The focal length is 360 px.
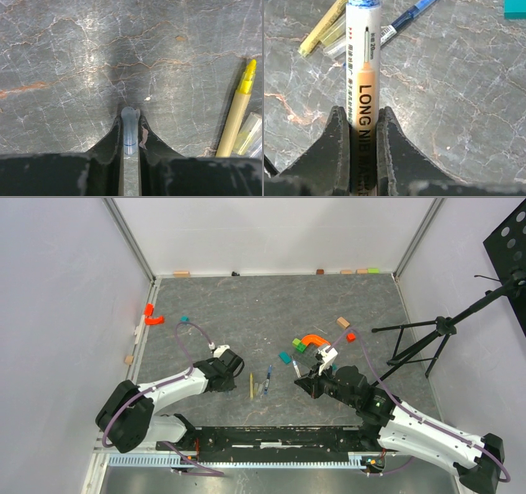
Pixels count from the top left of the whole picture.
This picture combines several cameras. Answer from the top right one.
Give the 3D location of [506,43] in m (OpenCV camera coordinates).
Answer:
(0.091, -0.046, 0.297)

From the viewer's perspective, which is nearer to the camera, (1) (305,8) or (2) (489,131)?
(2) (489,131)

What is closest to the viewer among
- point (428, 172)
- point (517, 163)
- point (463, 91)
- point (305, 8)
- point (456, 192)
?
point (456, 192)

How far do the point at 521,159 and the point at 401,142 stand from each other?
195 mm

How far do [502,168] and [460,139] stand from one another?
3.7 centimetres

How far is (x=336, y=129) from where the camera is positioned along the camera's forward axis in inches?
4.54

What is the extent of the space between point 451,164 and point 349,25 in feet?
0.662

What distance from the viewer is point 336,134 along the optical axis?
0.111 meters

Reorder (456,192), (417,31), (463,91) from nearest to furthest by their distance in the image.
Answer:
(456,192)
(463,91)
(417,31)

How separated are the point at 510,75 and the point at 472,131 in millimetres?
54

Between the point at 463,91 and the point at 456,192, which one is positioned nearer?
the point at 456,192

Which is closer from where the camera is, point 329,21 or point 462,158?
point 462,158

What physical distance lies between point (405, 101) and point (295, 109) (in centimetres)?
10.6

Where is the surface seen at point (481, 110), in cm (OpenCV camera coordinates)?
(6.8, 0.9, 29.0)

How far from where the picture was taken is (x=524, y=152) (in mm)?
275

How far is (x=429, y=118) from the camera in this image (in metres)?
0.299

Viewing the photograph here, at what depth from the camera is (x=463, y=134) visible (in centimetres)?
28.9

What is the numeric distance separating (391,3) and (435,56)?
0.070 metres

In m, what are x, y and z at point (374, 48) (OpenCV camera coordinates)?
(-0.007, -0.016, 0.111)

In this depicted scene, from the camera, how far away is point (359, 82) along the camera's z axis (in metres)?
0.114

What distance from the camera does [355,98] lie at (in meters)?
0.117

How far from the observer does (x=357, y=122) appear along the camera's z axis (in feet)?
0.391

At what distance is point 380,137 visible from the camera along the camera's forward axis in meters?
0.110
